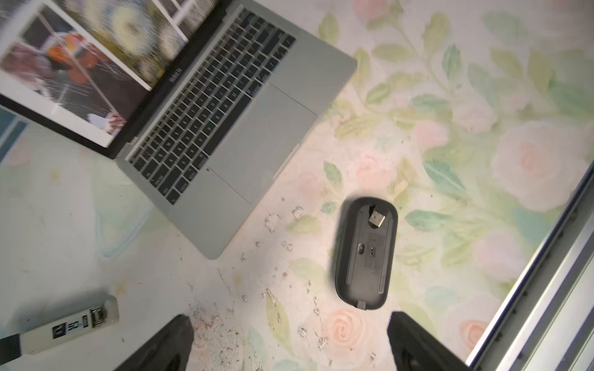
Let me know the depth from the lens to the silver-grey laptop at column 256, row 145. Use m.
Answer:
0.280 meters.
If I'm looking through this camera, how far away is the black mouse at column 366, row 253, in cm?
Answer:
22.4 centimeters.
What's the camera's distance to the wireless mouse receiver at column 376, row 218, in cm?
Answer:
22.8 centimeters.
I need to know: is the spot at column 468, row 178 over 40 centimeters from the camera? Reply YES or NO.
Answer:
NO.
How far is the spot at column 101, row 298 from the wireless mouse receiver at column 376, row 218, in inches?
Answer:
15.0 inches.
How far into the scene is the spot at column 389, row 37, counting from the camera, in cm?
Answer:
27.9 centimeters.
